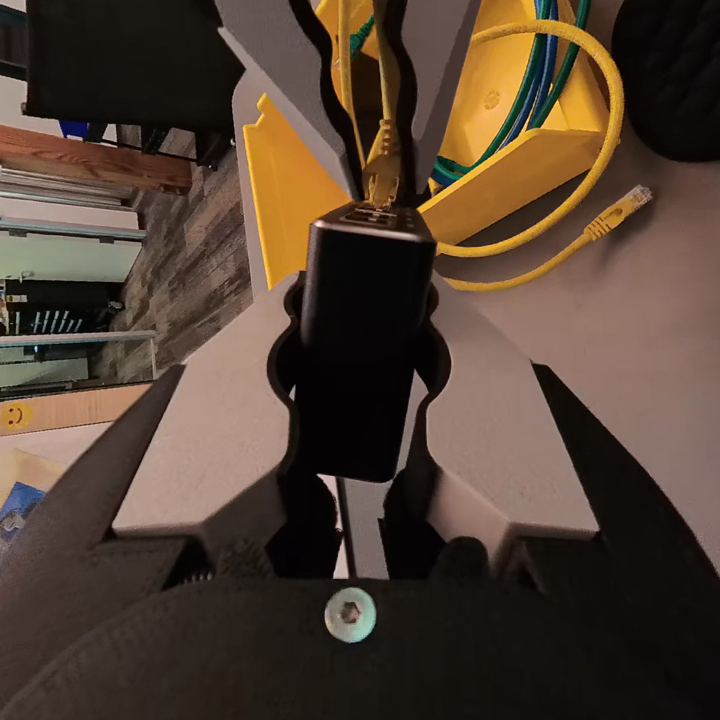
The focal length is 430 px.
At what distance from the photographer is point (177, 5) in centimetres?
82.5

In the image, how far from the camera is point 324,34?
0.11 meters

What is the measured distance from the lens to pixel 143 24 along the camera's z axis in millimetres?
793

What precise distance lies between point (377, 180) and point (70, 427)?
0.41 metres

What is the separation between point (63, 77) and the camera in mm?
725

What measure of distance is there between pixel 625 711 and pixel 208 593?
0.151 ft

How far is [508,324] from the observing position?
0.33 m

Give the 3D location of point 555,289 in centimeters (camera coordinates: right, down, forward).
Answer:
(14.0, -5.2, 30.0)

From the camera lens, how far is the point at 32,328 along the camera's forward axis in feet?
15.61

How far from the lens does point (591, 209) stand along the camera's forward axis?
27.5cm

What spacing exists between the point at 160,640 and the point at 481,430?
55 millimetres

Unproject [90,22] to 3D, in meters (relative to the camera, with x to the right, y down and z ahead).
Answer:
(-0.511, -0.647, 0.761)

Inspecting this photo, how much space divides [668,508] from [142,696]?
0.237ft

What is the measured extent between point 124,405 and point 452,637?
0.45m

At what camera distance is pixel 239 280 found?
2.40 m

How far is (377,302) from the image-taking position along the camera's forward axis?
9.4 cm

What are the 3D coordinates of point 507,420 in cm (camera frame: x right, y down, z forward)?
(2.8, 1.0, 8.1)
